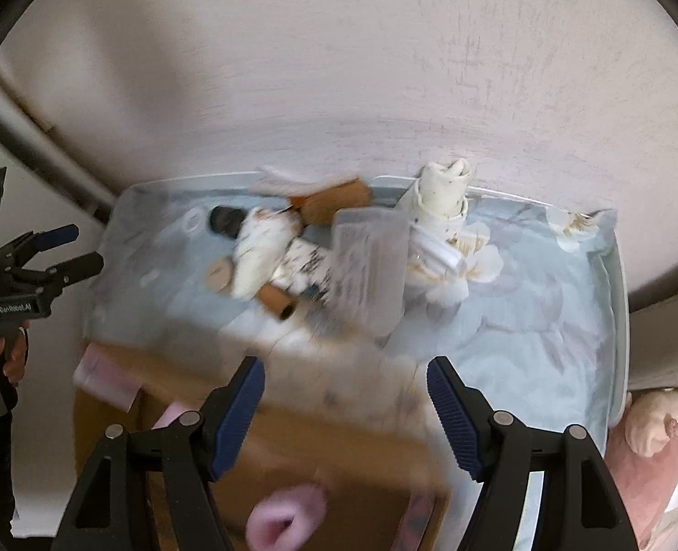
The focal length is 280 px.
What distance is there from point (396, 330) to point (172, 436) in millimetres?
190

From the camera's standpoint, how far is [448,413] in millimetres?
84

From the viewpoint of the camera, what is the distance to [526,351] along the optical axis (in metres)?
0.199

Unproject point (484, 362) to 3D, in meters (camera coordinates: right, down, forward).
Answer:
(0.122, 0.073, 0.205)

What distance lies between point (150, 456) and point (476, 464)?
94 mm

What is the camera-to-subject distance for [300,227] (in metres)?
0.264

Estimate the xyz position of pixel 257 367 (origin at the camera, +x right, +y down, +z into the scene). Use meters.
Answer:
(-0.031, 0.035, 0.101)

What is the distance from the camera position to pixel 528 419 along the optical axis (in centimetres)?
17.8

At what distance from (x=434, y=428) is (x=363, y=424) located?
0.057 m

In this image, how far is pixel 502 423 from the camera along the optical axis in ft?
0.210

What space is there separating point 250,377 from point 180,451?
0.042 metres

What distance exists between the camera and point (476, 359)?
207mm

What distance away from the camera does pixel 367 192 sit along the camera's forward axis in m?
0.256

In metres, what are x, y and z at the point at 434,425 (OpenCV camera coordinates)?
(0.075, 0.119, 0.191)

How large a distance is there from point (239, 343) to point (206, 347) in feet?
0.125

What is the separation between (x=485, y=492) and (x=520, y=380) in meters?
0.196

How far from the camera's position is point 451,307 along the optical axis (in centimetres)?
22.4

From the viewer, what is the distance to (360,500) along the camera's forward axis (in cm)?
17.4
